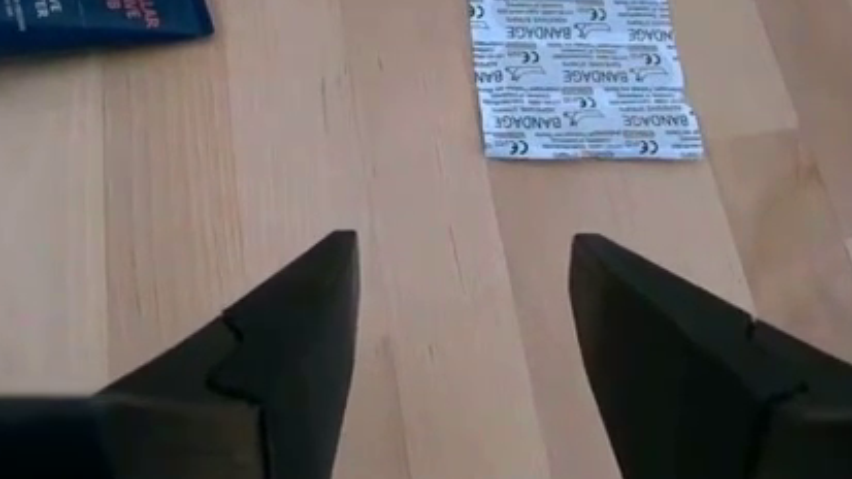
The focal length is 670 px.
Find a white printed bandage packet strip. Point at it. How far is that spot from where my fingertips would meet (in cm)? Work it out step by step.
Where the fingertips would meet: pixel (474, 263), depth ≈ 10.9 cm
White printed bandage packet strip: pixel (574, 50), depth ≈ 28.2 cm
Forward = object depth - fingertip depth = 28.2 - 10.9 = 17.3 cm
Right of the fingertips ≈ 5.9 cm
Down from the fingertips ≈ -6.0 cm
Distance = √(forward² + right² + down²) = √(17.3² + 5.9² + (-6.0)²) = 19.2 cm
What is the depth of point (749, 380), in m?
0.062
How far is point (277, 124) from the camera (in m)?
0.256
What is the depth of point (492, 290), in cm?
24.4
